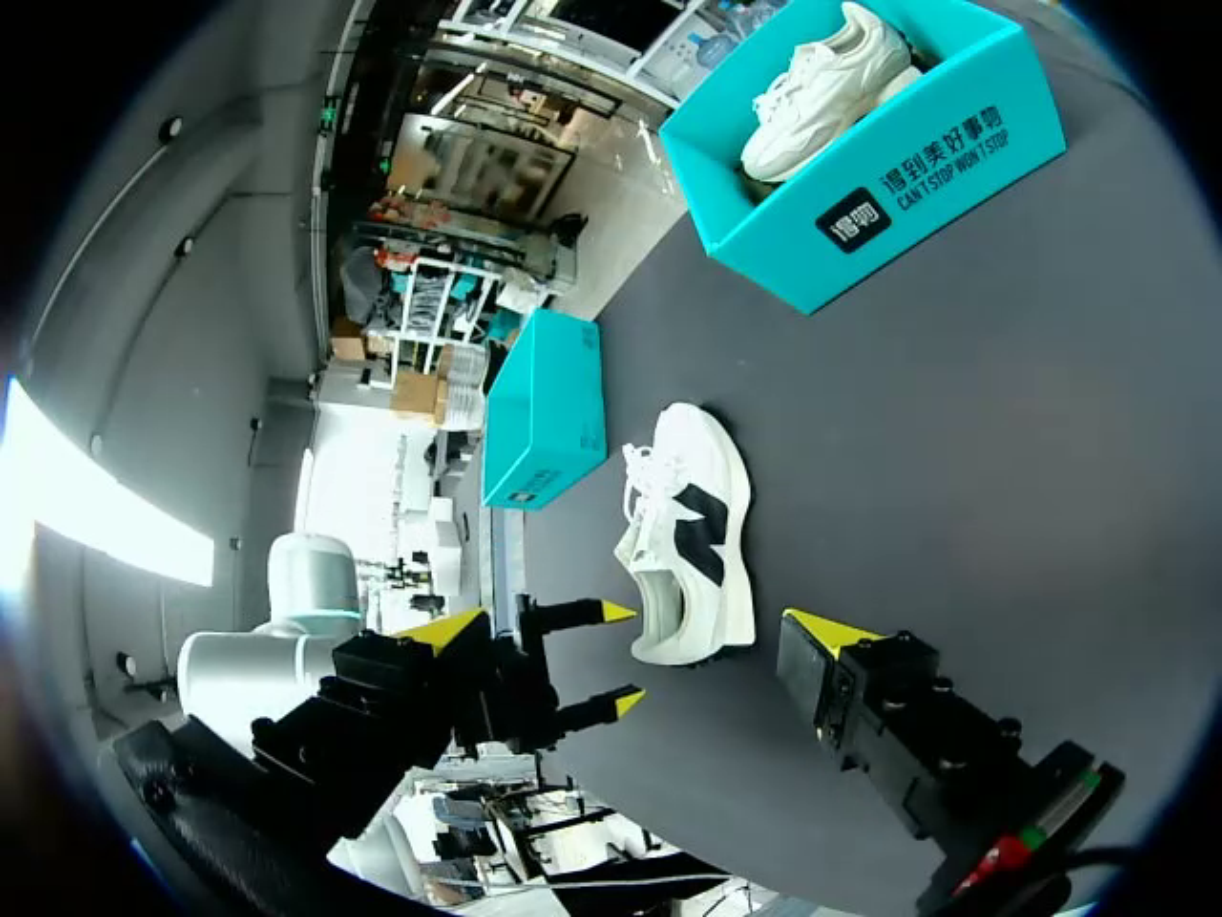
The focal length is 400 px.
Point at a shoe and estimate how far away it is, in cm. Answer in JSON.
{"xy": [684, 564], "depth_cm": 37.3}
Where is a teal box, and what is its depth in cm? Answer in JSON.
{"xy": [545, 440], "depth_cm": 62.9}
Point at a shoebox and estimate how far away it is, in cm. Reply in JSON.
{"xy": [825, 243], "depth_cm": 27.0}
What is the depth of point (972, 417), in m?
0.222
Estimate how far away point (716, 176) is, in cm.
39.0
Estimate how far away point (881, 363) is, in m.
0.294
